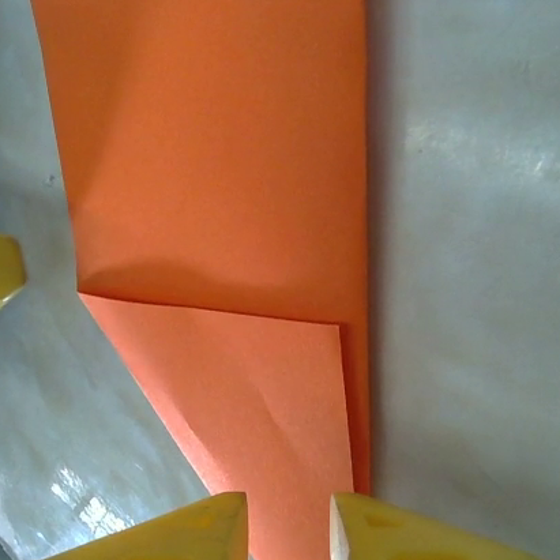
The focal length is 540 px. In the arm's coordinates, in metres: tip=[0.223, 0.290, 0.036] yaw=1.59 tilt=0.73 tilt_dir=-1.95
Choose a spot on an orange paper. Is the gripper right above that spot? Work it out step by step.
Orange paper: at (209, 102)
Where the gripper would land: (362, 468)
Gap right in the picture ≈ -0.037 m
Gap up in the picture ≈ 0.076 m
Picture right, in the arm's axes = (cos(yaw), sin(yaw)) = (cos(1.59), sin(1.59)) = (-0.019, 1.000)
Picture up, in the arm's axes = (-sin(yaw), cos(yaw)) = (-1.000, -0.019)
Move = gap right × picture right + gap up × picture up = -0.037 × (-0.019, 1.000) + 0.076 × (-1.000, -0.019) = (-0.075, -0.038) m
Target = tip + move = (0.223, 0.290) + (-0.075, -0.038) = (0.148, 0.252) m
Distance to move = √((-0.075)² + (-0.038)²) = 0.084 m
Lined up (within 0.02 m)? 0.084 ≥ 0.02, so no
